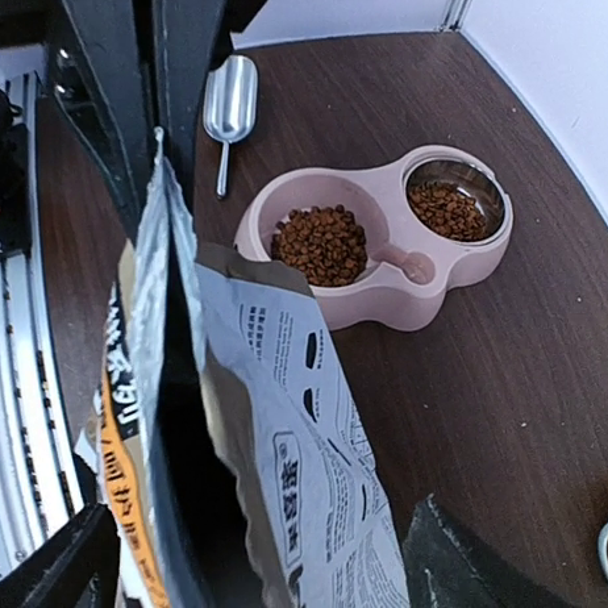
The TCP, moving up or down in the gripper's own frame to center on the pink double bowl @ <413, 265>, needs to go 53 millimetres down.
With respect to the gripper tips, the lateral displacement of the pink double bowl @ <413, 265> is 145 millimetres right.
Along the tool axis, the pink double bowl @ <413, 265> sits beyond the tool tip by 313 millimetres.
